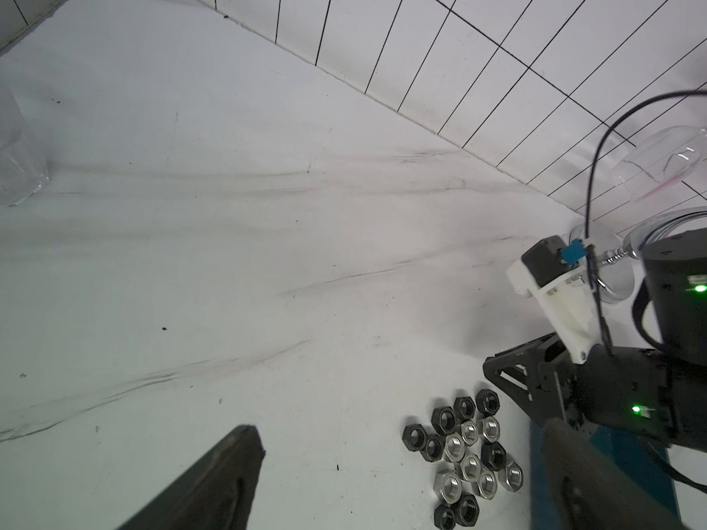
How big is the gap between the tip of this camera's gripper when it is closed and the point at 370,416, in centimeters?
20.7

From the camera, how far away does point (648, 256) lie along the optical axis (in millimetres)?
149

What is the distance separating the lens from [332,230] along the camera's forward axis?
1.121 feet

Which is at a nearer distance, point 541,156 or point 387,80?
point 387,80

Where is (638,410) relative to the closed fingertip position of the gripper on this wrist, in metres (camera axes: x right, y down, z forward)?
(0.164, 0.033, 0.068)

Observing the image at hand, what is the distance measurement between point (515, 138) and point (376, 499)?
502 millimetres

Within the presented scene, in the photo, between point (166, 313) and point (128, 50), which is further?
point (128, 50)

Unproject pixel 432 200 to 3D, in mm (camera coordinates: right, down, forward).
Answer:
(115, -87, 414)

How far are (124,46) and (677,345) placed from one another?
20.37 inches

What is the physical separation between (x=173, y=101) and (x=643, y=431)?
1.552 feet

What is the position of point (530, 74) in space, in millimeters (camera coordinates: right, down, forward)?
(247, -249, 387)

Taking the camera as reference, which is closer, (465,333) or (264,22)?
(465,333)

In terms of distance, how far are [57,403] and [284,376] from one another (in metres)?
0.145

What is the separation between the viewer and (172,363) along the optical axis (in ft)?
0.822

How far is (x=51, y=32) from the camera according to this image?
31.7 cm

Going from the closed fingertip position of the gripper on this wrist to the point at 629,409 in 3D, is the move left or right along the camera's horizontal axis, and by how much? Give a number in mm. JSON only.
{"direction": "right", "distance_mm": 162}

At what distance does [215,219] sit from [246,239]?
33 mm

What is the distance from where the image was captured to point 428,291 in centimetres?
35.6

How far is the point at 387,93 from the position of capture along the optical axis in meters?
0.448

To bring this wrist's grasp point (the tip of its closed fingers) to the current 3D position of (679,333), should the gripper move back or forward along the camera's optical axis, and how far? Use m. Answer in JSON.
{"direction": "forward", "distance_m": 0.045}

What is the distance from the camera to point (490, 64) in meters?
0.389

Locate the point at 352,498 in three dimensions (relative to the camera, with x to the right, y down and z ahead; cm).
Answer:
(0.1, 18.7, 25.5)

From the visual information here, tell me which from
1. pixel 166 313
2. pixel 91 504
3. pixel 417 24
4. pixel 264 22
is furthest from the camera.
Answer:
pixel 264 22

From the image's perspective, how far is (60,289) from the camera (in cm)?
24.6

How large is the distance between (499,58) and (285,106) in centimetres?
29.2

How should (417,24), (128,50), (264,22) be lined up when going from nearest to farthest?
(128,50), (417,24), (264,22)

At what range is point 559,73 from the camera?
37.9 cm
